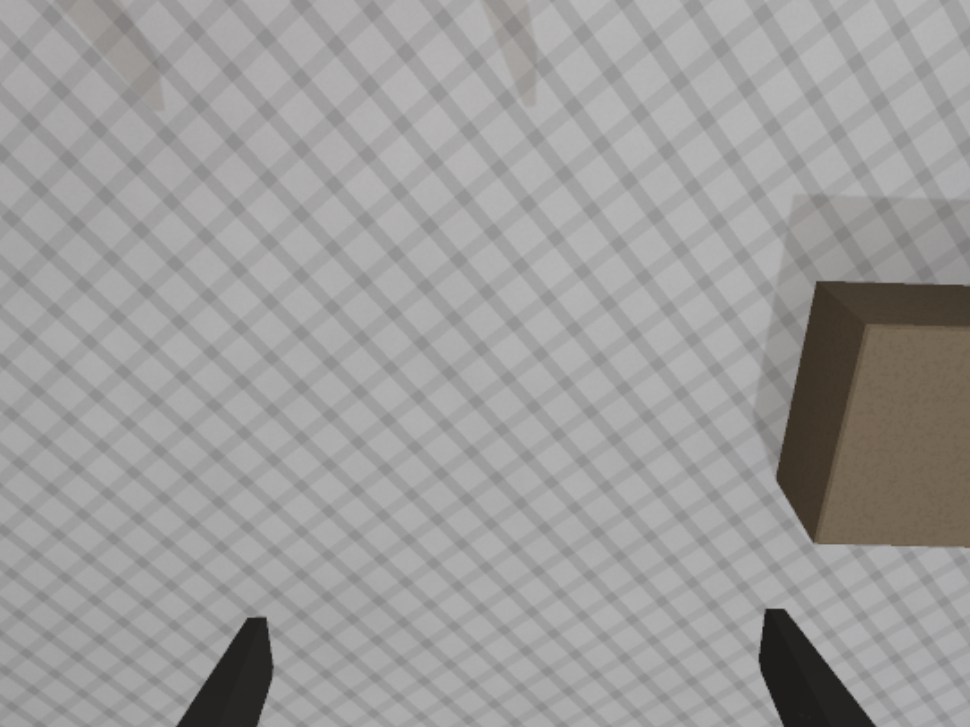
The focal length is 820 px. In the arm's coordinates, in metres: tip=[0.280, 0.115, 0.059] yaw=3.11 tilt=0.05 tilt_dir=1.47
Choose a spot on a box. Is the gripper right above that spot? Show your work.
Box: pixel (931, 418)
Going straight down, the gripper lands at: (505, 372)
Gap right in the picture ≈ 0.106 m
Gap up in the picture ≈ 0.001 m
Picture right, in the arm's axes = (cos(yaw), sin(yaw)) = (cos(3.11), sin(3.11)) = (-1.000, 0.032)
Picture up, in the arm's axes = (-sin(yaw), cos(yaw)) = (-0.032, -1.000)
Move = gap right * picture right + gap up * picture up = 0.106 * (-1.000, 0.032) + 0.001 * (-0.032, -1.000) = (-0.106, 0.002) m
New position = tip + move = (0.280, 0.115) + (-0.106, 0.002) = (0.174, 0.117) m
Distance to move = sqrt((-0.106)^2 + 0.002^2) = 0.106 m
Lined up (within 0.02 m)? 0.106 >= 0.02, so no
